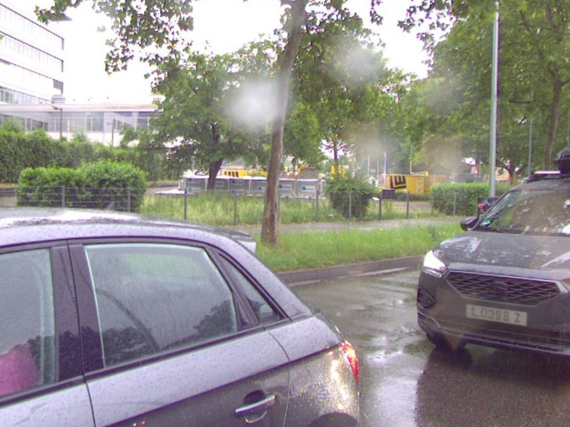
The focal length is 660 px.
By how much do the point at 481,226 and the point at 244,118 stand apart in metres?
26.3

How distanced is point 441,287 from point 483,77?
66.1 feet

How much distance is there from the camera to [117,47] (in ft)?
43.6

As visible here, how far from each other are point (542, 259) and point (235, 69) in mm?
31050

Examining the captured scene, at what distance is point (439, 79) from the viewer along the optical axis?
89.4 ft

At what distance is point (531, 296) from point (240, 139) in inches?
1052

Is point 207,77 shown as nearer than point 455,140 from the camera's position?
Yes

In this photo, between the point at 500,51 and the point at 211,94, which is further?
the point at 211,94

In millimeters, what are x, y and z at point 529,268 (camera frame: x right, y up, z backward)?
(1853, -406, -5745)

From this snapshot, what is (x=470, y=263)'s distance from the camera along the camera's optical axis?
6.04 m

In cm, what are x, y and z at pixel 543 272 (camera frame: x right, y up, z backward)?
(191, -42, -564)

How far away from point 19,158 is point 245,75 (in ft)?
41.1

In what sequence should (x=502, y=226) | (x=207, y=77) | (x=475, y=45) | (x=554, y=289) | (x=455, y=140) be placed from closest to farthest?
1. (x=554, y=289)
2. (x=502, y=226)
3. (x=475, y=45)
4. (x=207, y=77)
5. (x=455, y=140)

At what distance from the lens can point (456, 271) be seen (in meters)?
6.15

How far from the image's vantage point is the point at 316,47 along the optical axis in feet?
56.3

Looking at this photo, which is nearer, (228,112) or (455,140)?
(228,112)

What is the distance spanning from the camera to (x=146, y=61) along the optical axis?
1476 centimetres

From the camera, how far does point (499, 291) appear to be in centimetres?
593

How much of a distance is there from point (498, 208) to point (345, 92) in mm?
10449

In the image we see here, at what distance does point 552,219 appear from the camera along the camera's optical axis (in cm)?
810

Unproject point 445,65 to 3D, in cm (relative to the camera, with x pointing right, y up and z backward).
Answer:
(579, 535, -2644)

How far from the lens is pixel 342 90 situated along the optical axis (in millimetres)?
16197

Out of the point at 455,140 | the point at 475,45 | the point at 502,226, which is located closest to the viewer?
the point at 502,226
